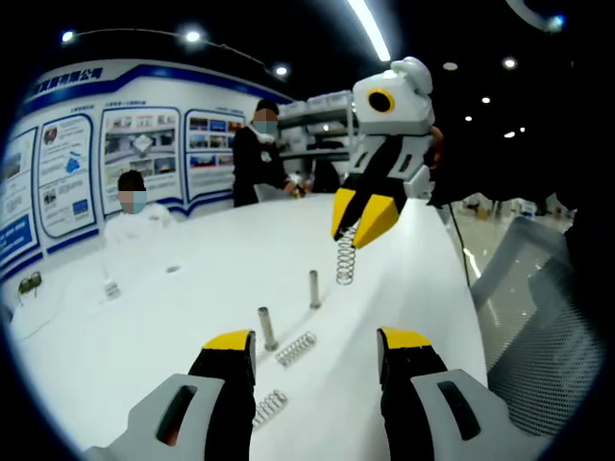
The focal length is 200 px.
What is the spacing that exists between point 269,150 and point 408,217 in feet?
4.01

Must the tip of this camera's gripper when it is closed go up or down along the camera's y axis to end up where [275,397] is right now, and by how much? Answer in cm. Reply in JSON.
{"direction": "down", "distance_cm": 9.2}

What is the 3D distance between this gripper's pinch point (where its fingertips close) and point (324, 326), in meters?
0.15

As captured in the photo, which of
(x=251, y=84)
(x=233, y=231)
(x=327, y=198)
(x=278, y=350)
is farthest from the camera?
(x=251, y=84)

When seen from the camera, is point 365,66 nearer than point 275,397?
No

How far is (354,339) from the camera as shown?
22.1 centimetres

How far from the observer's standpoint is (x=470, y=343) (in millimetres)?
171

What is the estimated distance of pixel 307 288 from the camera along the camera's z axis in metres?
0.34

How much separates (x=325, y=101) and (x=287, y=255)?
7.887 feet

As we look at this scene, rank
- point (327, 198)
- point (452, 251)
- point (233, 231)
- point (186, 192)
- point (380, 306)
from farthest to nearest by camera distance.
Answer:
1. point (186, 192)
2. point (327, 198)
3. point (233, 231)
4. point (452, 251)
5. point (380, 306)

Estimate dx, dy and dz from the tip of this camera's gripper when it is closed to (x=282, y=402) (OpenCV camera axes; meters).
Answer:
(-0.031, 0.095, 0.023)

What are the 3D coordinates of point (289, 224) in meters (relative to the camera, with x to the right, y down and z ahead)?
(-0.087, -0.044, 0.783)

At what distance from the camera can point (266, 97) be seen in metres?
2.66

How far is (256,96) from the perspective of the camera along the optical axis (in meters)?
2.47

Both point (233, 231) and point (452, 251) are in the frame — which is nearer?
point (452, 251)

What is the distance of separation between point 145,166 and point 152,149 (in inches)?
7.55

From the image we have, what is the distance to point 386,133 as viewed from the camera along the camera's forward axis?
7.28 inches

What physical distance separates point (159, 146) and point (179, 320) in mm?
2157

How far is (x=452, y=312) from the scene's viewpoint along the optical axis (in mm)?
237

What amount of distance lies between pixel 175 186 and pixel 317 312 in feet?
7.36

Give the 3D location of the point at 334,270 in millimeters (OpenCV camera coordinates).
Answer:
(45, 69, 400)

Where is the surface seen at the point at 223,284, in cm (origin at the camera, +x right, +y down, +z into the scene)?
(-16.7, 9.2, 35.0)

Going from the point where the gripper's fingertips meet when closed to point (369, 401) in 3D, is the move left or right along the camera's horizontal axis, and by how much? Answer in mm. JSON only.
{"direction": "right", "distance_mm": 49}

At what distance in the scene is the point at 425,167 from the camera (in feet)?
0.50

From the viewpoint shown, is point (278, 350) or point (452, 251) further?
point (452, 251)

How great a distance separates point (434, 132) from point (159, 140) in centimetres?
233.4

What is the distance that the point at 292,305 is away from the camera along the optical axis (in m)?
0.29
